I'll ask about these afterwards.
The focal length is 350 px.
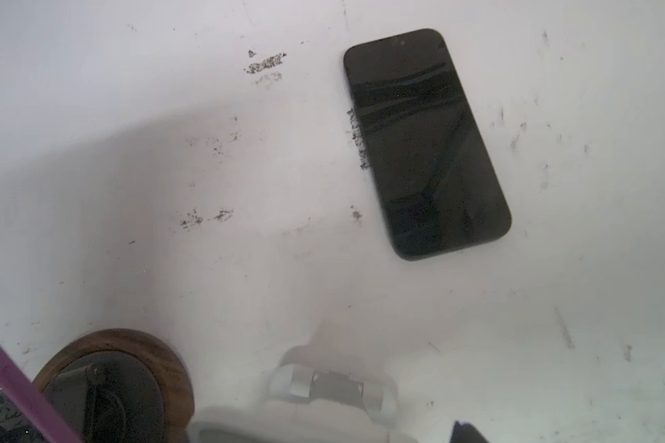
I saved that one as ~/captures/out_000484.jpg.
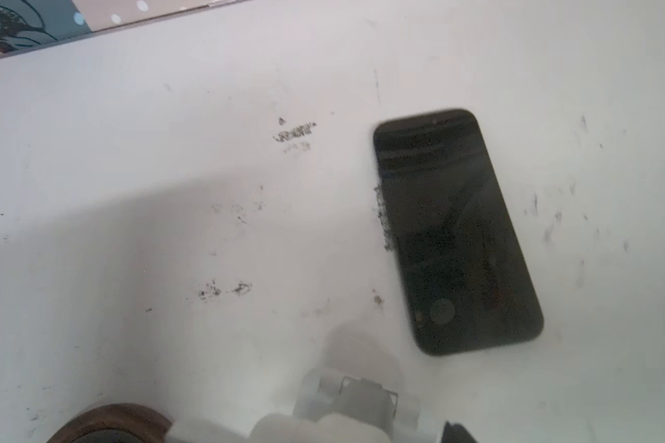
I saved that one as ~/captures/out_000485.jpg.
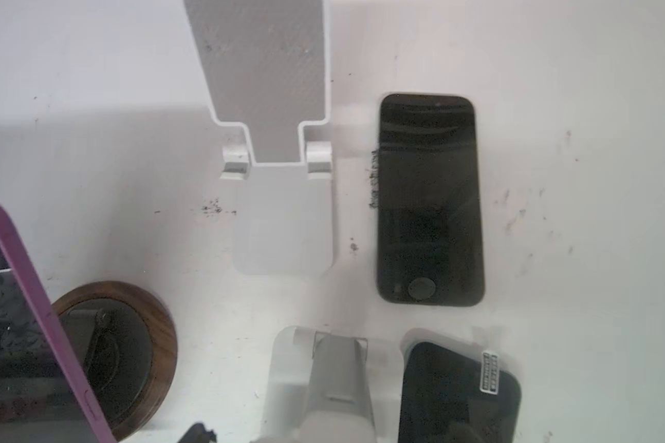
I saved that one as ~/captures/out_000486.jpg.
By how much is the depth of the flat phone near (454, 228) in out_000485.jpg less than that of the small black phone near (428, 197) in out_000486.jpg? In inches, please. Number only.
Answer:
1.3
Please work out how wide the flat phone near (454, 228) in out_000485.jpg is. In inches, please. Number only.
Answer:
3.0
